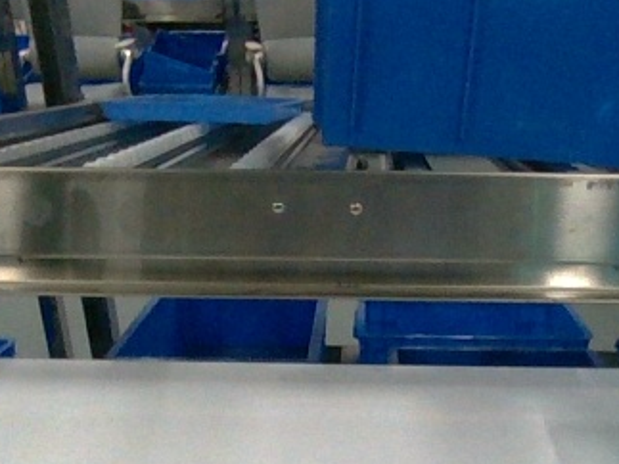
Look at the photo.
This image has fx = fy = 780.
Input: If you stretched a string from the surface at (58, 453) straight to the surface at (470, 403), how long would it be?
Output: 306 mm
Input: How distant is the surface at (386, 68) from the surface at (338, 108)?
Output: 54 mm
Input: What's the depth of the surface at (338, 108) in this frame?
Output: 712 mm
